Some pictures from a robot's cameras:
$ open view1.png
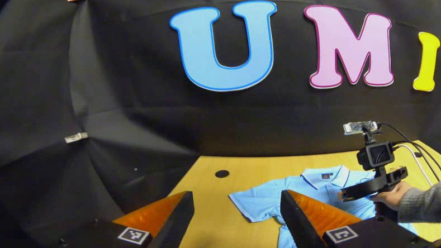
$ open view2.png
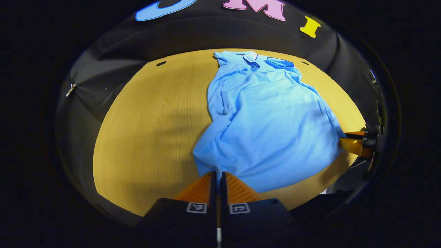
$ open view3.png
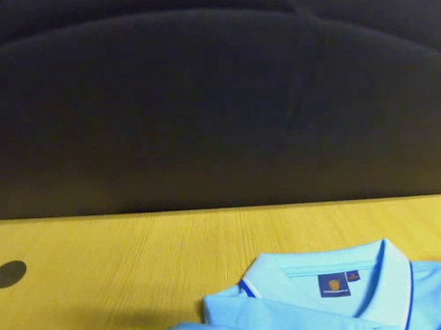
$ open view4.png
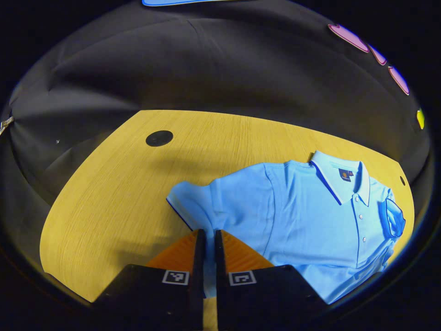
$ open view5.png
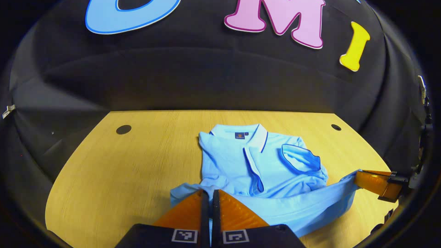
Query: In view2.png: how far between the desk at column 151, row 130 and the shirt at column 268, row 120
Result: approximately 9.0 in
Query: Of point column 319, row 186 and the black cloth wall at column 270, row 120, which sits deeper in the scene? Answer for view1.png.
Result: the black cloth wall at column 270, row 120
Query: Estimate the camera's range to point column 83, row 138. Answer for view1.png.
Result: approximately 21.4 in
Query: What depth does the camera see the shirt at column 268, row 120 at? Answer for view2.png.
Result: approximately 7.5 in
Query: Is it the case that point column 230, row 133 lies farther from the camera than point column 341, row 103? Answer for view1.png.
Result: yes
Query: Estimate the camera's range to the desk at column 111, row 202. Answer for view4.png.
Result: approximately 6.0 in
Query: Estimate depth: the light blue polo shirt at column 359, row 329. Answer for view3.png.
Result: approximately 6.4 in
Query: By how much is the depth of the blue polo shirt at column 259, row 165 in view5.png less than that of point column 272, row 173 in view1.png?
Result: 11.0 in
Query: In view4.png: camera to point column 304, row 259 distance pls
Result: approximately 4.6 in
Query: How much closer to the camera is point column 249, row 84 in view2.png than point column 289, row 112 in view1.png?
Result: 13.0 in
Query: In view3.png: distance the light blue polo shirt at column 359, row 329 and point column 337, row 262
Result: approximately 3.4 in
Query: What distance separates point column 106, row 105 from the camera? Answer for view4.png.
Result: approximately 9.9 in
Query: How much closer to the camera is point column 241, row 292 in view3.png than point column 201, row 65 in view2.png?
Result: 4.6 in
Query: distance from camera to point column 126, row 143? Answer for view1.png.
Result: approximately 25.6 in
